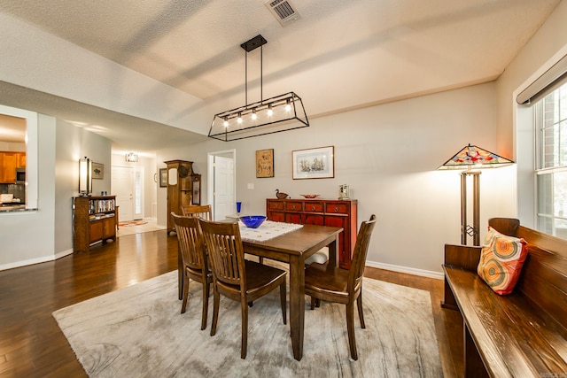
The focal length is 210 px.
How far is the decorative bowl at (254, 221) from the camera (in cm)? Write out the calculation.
Edges: (239, 219), (266, 218)
Physical size: about 28.6 cm
Apparent size = sqrt((266 - 239)^2 + (219 - 218)^2) = 27 px
Depth = focal length * physical size / apparent size = 210 * 28.6 / 27 = 222.4 cm
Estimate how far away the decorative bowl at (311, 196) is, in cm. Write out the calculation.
Edges: (301, 195), (319, 195)
Physical size: about 30.3 cm
Apparent size = 319 - 301 = 18 px
Depth = focal length * physical size / apparent size = 210 * 30.3 / 18 = 353.5 cm
